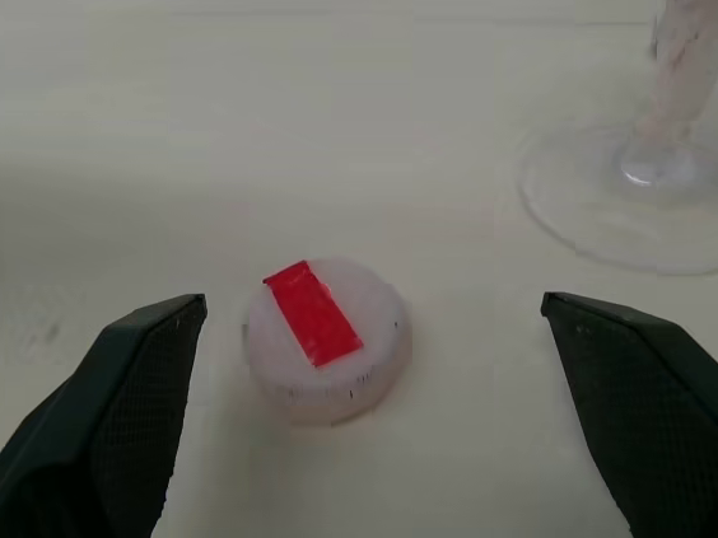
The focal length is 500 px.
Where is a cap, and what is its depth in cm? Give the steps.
Position in the image: (329, 337)
Endpoints: (254, 375), (401, 301)
Apparent size = √((401 − 254)² + (375 − 301)²) = 165 px
Physical size ≈ 3.7 cm
Depth = focal length × physical size / apparent size = 500 × 3.7 / 165 = 11.2 cm
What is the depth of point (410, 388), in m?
0.110
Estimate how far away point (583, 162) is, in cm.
16.2
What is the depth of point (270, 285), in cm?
11.8
